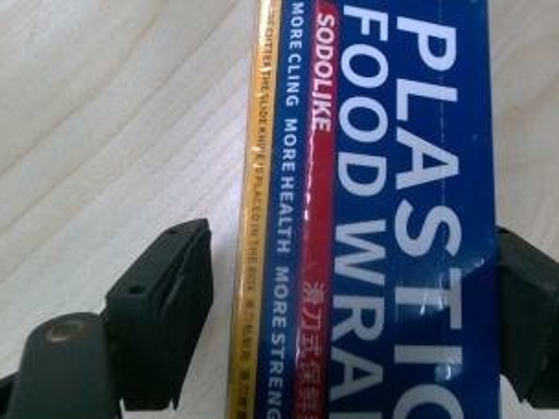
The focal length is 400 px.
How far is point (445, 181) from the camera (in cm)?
9.0
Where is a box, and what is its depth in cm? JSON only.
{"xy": [363, 362], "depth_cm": 7.1}
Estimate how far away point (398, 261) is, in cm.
7.8
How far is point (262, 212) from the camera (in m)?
0.088
